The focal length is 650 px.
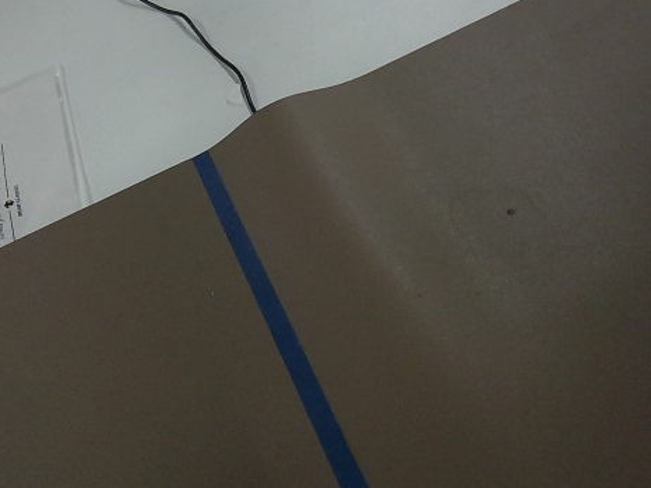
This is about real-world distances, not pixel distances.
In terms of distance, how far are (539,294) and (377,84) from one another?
0.479 ft

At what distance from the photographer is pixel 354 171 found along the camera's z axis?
33.4cm

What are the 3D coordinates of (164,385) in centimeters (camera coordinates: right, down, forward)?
(-7.3, 6.4, 29.4)

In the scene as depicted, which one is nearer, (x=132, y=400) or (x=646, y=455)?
(x=646, y=455)

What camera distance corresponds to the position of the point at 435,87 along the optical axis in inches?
13.89

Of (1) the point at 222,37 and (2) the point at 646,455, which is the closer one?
(2) the point at 646,455

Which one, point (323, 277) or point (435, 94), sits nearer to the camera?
point (323, 277)

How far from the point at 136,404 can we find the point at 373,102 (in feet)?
0.644

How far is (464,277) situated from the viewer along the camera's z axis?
0.975 ft

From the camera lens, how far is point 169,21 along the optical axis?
573 millimetres

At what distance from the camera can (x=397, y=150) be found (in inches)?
13.25

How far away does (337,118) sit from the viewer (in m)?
0.351

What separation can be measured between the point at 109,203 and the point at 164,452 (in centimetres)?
14.0

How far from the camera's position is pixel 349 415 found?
0.902 ft

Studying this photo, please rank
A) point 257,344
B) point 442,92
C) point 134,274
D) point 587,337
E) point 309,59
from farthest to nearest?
point 309,59, point 442,92, point 134,274, point 257,344, point 587,337

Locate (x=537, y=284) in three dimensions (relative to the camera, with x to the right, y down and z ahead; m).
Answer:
(0.092, 0.018, 0.290)

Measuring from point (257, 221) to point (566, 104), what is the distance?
16.8 centimetres

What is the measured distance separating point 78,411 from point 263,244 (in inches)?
4.51

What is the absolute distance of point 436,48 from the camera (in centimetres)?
36.6

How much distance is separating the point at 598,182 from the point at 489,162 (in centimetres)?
5.0

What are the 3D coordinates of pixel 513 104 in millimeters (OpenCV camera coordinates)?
(97, -73, 340)

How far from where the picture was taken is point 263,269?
1.032 ft

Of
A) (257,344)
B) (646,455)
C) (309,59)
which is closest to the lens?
(646,455)
